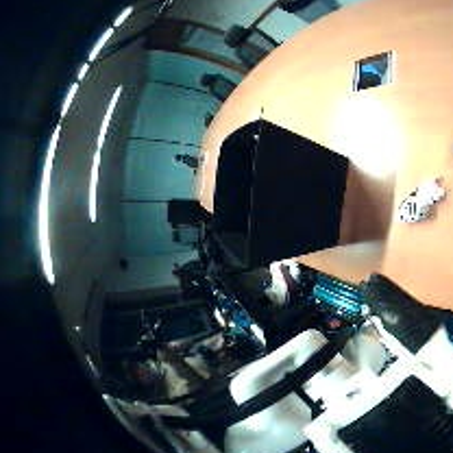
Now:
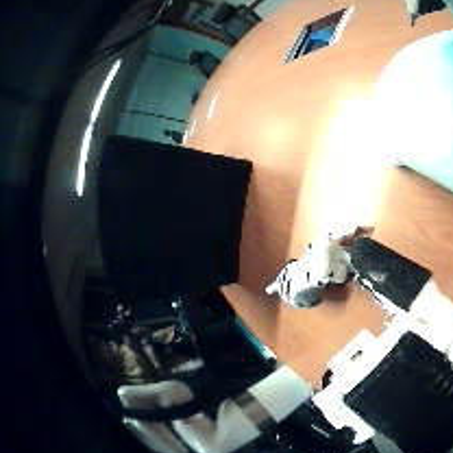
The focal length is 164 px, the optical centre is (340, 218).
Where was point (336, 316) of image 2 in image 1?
[432, 227]
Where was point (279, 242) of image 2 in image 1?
[386, 199]
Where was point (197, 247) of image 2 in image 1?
[322, 212]
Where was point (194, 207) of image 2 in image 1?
[323, 183]
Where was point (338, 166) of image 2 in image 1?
[419, 153]
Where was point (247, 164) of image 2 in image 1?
[346, 158]
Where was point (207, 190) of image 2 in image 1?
[330, 172]
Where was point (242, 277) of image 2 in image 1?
[345, 238]
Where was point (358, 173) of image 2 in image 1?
[430, 154]
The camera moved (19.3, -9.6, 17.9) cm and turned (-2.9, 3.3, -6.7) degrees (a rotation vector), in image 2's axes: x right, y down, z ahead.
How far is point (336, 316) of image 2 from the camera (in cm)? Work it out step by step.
Match in image 1: (432, 227)
Lens distortion: too large to triangulate
Depth by eye ≈ 18.5 cm
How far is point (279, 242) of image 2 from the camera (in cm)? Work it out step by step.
Match in image 1: (386, 199)
Lens distortion: small
Without the rotation = (386, 199) rotated by (2.9, -3.3, 6.7) degrees = (379, 196)
Parallax in x = 379 − 279 = 100 px
Pixels from centre = 379 − 340 = 39 px
Depth = (focal length × move right − pixels from centre × move ahead) / parallax = (164 × 19.3 − 39 × 17.9) / 100 = (3165.2 − 698.1) / 100 = 2467.1 / 100 = 24.7 cm
